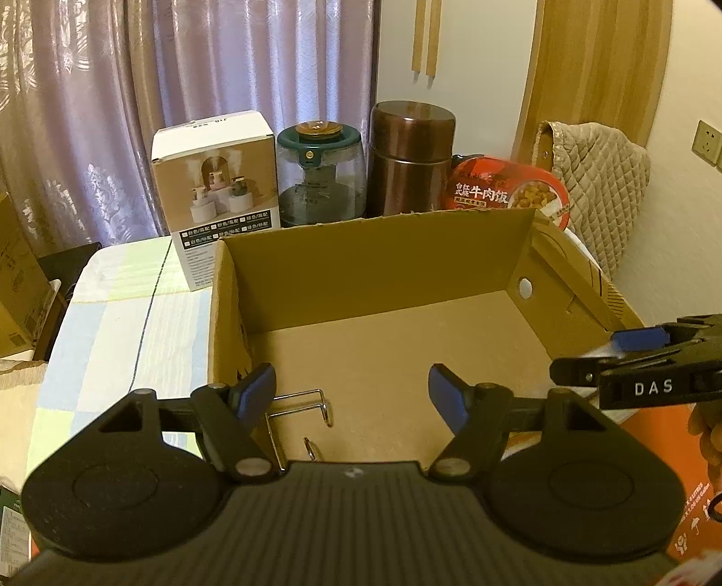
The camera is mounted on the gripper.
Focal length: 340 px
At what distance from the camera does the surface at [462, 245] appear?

34.2 cm.

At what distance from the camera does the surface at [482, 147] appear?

62.7 cm.

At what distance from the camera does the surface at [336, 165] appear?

36.8 cm.

